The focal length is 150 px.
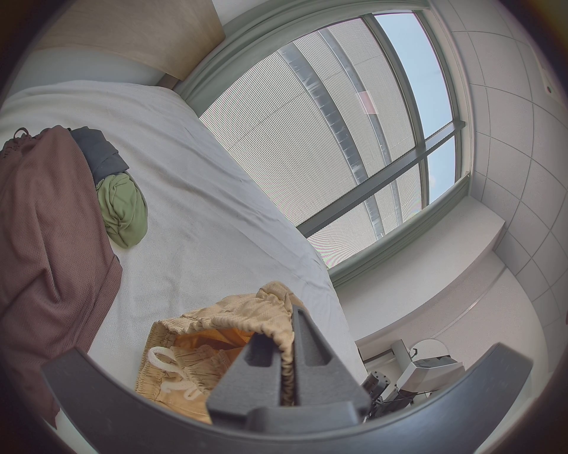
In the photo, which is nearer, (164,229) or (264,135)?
(164,229)

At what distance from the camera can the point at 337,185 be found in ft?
4.654

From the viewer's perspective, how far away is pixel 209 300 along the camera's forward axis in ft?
0.903

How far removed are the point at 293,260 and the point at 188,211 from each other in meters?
0.592

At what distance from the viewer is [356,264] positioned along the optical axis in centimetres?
179.1

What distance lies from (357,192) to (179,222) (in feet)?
4.945

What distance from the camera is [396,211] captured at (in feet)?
5.329

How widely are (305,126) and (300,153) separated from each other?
0.222 metres

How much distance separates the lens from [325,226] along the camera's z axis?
150.6cm

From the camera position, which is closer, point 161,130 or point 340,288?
point 161,130

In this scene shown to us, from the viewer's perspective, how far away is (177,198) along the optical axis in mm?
341

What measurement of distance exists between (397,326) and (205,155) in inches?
108.13

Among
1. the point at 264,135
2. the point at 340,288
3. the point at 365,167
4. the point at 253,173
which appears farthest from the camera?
the point at 340,288

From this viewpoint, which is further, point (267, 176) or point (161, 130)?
point (267, 176)

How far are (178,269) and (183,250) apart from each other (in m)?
0.046

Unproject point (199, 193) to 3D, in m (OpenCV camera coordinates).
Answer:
(-0.260, -0.104, 0.432)

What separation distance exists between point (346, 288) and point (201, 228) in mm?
2149

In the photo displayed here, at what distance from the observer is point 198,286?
27.2 centimetres

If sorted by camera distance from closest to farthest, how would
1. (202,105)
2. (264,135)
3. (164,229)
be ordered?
(164,229) < (202,105) < (264,135)

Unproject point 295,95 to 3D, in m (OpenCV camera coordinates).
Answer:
(0.089, -0.965, 0.907)

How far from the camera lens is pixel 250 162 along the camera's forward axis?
1.152 m

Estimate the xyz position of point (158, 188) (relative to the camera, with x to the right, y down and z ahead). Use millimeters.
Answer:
(-300, -94, 296)

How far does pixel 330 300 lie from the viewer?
0.986 m
